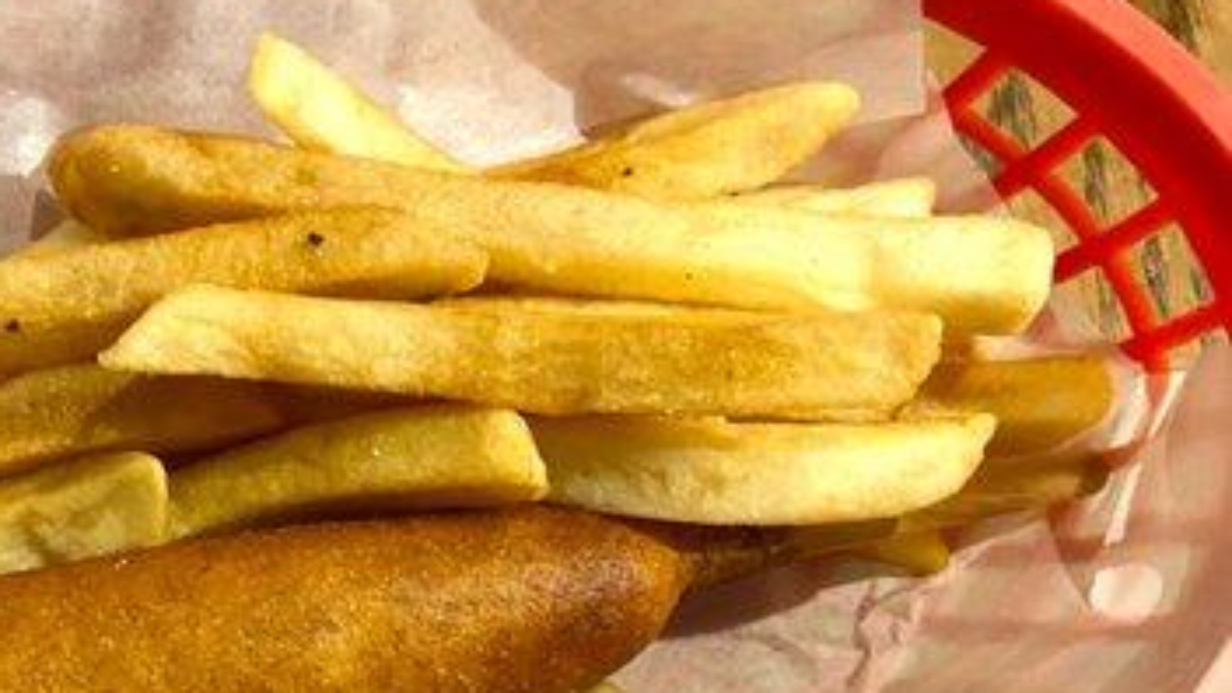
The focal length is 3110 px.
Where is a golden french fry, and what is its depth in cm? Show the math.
Location: (582, 232)
Opposite edges: (50, 169), (1044, 288)
Apparent size = √((1044 - 50)² + (288 - 169)²) = 1001 px
Actual size ≈ 11.7 cm
Depth = focal length × actual size / apparent size = 3110 × 11.7 / 1001 = 36.4 cm
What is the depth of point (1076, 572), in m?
0.41
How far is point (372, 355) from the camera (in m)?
0.35
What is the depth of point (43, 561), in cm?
37.0
